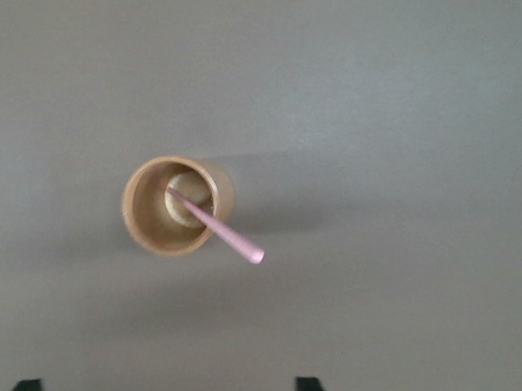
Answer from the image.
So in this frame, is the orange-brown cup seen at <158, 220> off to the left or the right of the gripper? left
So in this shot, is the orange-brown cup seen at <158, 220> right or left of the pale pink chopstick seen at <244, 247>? left
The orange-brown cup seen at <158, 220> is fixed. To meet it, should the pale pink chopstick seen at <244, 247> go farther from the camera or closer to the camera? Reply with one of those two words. farther
